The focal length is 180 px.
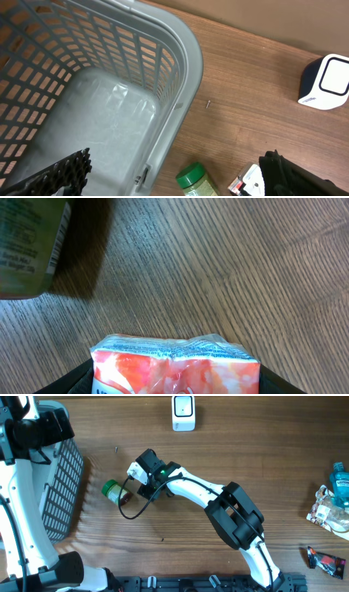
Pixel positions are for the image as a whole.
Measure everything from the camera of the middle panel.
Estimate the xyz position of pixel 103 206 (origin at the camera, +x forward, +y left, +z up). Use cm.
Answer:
(10.1, 4.0, 5.1)

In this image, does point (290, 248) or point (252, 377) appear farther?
point (290, 248)

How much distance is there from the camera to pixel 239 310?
0.10m

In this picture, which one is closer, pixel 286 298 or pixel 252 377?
pixel 252 377

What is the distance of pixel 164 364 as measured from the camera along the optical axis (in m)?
0.07

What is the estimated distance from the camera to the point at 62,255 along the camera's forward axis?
3.93 inches

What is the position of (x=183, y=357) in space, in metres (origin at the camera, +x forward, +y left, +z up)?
(0.067, -0.004, -0.024)

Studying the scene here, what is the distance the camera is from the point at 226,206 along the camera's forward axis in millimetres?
101

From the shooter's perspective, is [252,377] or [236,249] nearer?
[252,377]

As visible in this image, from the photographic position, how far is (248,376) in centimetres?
6.8

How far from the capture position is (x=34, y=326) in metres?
0.10

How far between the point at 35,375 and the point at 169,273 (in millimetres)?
95

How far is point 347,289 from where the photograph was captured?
0.10 m

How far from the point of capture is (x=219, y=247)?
10.1 centimetres

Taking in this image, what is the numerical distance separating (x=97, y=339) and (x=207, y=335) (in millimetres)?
62

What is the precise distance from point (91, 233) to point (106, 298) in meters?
0.04

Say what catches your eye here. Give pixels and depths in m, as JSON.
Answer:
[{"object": "pink-and-white packet", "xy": [174, 365], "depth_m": 0.067}]
